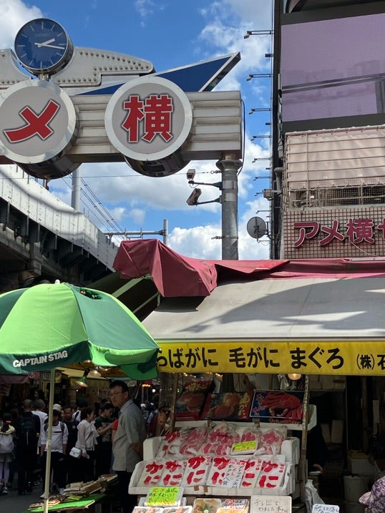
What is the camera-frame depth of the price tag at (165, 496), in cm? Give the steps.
Edge pixels: (146, 497), (181, 496)
Real span across the view ~ 35.8 cm
Apparent span = sqrt((181 - 146)**2 + (497 - 496)**2) = 35 px
Focal length ~ 760 px
Distance from the camera = focal length * real span / apparent span = 760 * 35.8 / 35 = 777.4 cm
